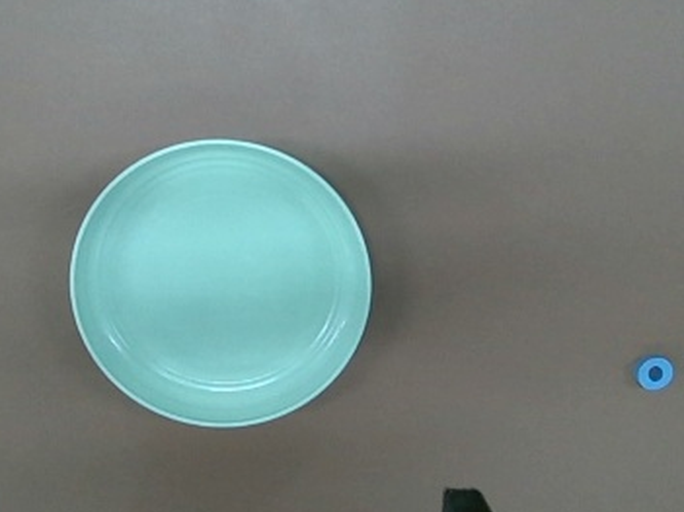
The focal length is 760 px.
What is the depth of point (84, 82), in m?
0.492
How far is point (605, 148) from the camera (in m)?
0.501
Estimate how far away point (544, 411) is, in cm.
54.2
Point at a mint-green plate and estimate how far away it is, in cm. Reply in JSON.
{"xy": [221, 275], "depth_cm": 51.7}
